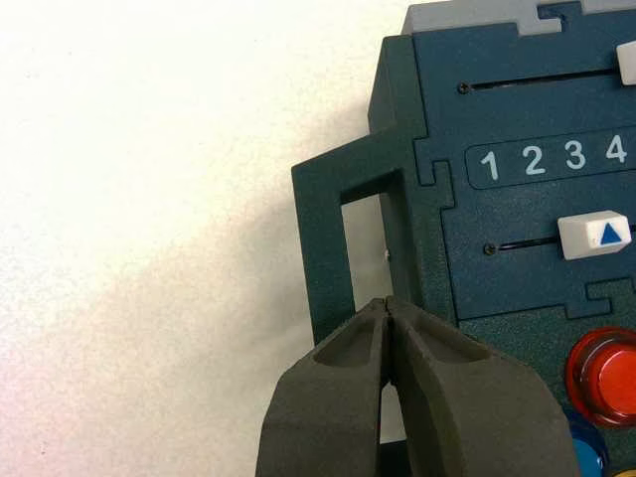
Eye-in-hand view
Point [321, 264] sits 14.0cm from the camera.
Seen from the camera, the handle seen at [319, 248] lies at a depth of 14.0cm.
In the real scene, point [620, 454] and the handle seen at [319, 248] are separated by 11.9cm, point to point.
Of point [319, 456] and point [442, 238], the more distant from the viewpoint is point [442, 238].
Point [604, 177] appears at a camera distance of 13.9cm.
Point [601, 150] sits 13.9cm from the camera.
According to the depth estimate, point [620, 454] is 13.0cm from the camera.
